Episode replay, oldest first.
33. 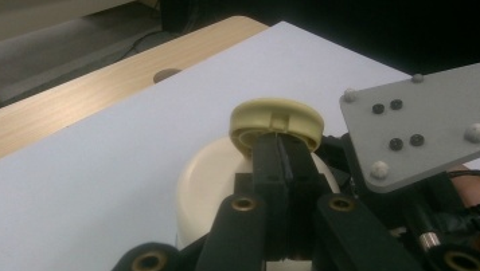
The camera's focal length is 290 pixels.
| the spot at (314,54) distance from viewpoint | 45.8 cm |
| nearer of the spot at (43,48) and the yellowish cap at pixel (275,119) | The yellowish cap at pixel (275,119) |
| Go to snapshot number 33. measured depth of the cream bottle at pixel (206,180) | 13.3 cm |
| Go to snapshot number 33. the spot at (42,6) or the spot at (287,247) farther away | The spot at (42,6) |
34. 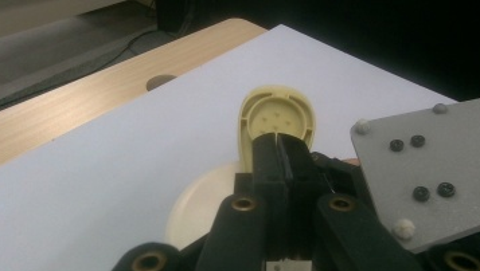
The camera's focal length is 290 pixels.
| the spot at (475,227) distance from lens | 7.5 cm |
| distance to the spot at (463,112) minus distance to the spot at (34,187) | -14.8 cm |
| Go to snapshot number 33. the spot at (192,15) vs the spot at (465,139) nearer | The spot at (465,139) |
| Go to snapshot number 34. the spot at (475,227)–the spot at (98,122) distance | 31.7 cm |
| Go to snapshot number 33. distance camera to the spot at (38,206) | 24.2 cm |
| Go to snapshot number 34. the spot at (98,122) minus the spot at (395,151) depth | 20.9 cm |
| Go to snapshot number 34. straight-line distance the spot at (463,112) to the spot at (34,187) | 29.9 cm |
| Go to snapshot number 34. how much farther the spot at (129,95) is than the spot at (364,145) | 27.2 cm |
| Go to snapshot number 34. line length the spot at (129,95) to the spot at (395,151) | 34.6 cm |
